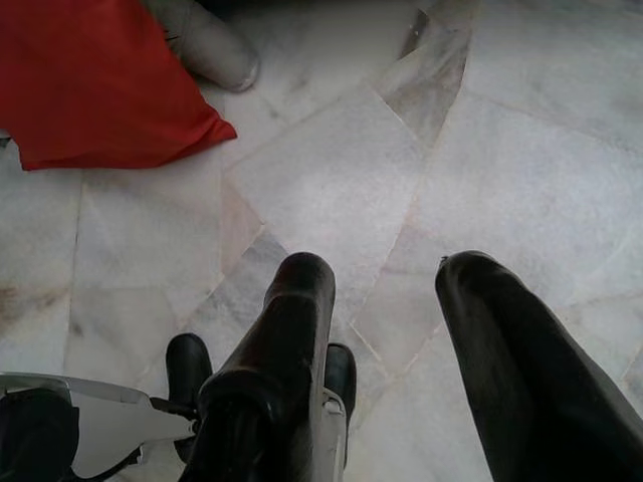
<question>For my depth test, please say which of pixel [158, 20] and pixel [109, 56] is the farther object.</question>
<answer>pixel [158, 20]</answer>
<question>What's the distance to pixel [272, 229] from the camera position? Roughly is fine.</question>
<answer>68 cm</answer>
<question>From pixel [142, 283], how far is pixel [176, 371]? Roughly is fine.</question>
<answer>16 cm</answer>
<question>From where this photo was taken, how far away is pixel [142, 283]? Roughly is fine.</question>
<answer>70 cm</answer>
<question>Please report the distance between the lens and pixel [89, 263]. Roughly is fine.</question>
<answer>71 cm</answer>
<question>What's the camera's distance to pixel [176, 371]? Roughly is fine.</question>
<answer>64 cm</answer>
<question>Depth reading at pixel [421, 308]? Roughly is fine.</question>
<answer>63 cm</answer>
